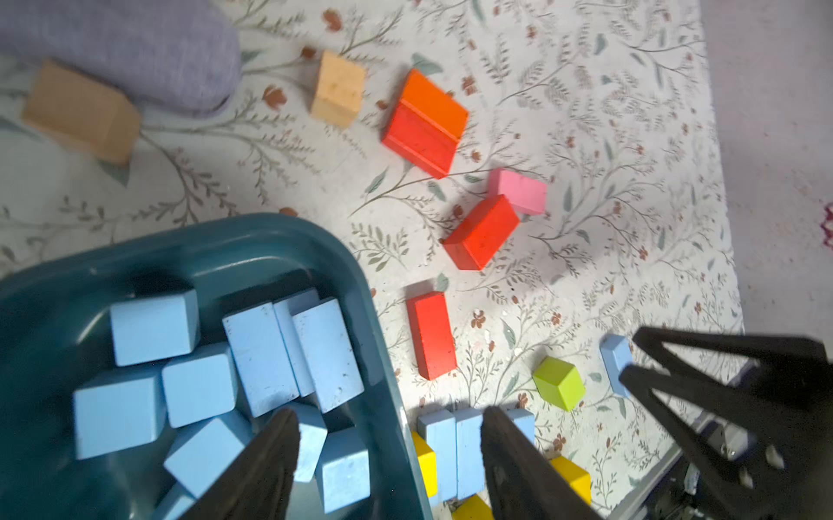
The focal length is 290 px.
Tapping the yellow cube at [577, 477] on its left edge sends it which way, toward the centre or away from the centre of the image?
away from the centre
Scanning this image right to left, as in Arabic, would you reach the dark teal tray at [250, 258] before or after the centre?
after
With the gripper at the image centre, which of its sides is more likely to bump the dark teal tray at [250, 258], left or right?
left
